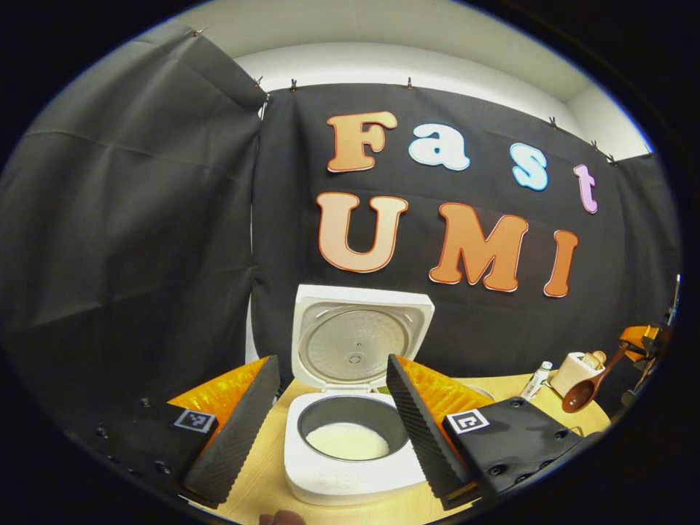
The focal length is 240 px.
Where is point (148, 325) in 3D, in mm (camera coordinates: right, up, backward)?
(-491, -177, -394)

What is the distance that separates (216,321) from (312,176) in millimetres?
675

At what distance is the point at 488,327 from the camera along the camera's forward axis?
0.71 meters

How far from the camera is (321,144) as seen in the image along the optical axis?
74.9 cm

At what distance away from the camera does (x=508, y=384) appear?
23.80 inches

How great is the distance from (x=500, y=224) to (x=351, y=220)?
1.714ft

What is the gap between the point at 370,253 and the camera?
77.9 centimetres

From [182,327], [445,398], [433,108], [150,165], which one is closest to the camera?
[445,398]

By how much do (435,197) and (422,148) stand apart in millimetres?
209

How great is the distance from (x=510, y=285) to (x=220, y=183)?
3.427ft

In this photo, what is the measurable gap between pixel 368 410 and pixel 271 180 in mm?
871

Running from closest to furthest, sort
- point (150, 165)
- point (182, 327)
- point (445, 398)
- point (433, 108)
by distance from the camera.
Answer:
point (445, 398) < point (150, 165) < point (182, 327) < point (433, 108)

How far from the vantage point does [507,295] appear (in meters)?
0.69

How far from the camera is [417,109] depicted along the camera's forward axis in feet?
2.21

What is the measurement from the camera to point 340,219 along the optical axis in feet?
2.57

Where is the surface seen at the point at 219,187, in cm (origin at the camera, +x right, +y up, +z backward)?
(-40.3, 27.2, -61.6)

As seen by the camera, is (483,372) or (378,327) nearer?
(378,327)

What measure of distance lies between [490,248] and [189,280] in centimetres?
94.7

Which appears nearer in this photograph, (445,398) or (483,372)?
(445,398)

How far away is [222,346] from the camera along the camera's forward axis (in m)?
0.72

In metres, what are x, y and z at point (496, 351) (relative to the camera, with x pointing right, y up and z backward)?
(0.573, -0.381, -0.710)

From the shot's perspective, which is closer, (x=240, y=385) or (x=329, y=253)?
(x=240, y=385)

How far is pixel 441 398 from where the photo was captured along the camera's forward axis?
0.09 m
